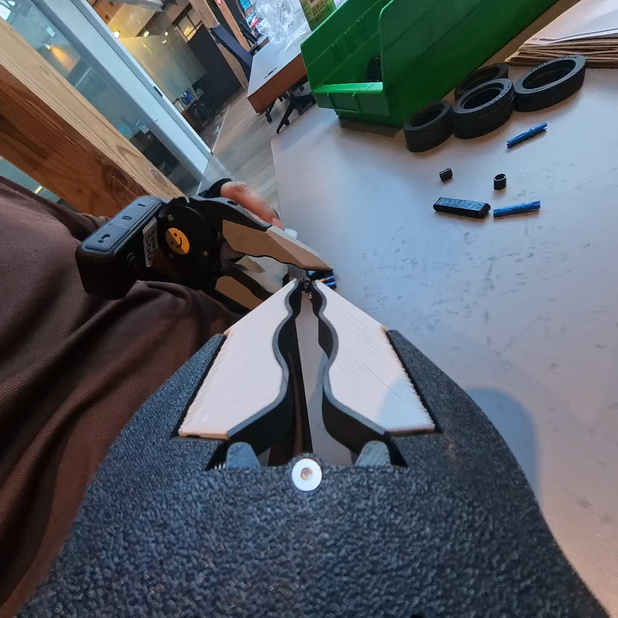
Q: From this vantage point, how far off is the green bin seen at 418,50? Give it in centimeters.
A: Estimated at 24.8 cm.
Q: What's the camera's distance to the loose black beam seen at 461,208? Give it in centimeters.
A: The camera is 18.6 cm from the loose black beam seen at 461,208.
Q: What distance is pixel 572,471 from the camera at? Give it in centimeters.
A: I'd estimate 10.0 cm.
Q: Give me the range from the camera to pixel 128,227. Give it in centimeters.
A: Close to 19.7 cm.
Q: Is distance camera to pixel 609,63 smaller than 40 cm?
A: yes
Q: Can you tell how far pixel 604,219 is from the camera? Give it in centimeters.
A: 14.1 cm, roughly.
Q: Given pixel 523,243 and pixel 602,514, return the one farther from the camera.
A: Pixel 523,243, by depth.
